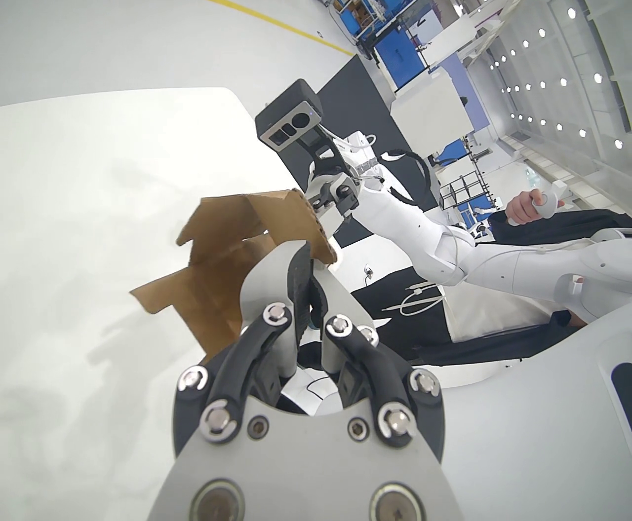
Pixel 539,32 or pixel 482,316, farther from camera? Pixel 539,32.
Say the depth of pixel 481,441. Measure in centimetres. 24.6 centimeters.
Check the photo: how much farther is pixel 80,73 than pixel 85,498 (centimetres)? 72.4 centimeters.
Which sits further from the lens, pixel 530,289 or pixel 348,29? Pixel 348,29.
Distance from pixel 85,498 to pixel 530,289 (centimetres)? 69.7 centimeters.
